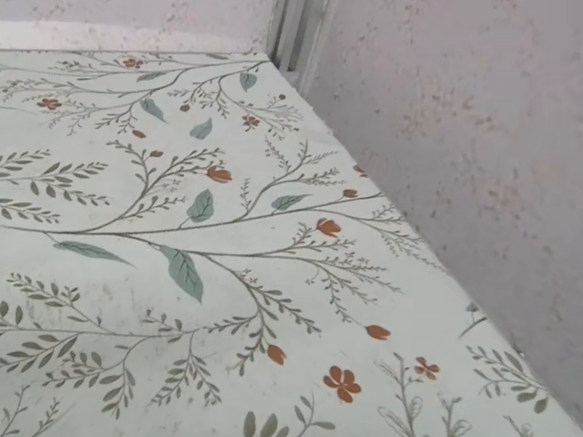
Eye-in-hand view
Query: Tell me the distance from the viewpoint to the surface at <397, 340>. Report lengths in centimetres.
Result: 28 centimetres
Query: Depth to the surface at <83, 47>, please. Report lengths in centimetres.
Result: 47 centimetres
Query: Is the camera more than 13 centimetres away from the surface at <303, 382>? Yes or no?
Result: Yes
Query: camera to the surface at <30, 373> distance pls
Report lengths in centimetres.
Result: 21 centimetres
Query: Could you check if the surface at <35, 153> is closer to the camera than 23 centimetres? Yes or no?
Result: No
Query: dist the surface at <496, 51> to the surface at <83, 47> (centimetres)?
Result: 32 centimetres
